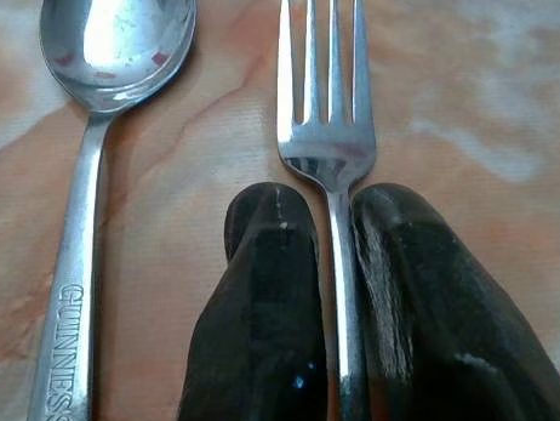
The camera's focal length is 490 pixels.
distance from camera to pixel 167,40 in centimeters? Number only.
12.1

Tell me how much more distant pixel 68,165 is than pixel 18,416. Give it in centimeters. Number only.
2.7

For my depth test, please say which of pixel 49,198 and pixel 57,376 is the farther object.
pixel 49,198

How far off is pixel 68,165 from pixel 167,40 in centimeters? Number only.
4.0

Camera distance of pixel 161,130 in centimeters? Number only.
11.6

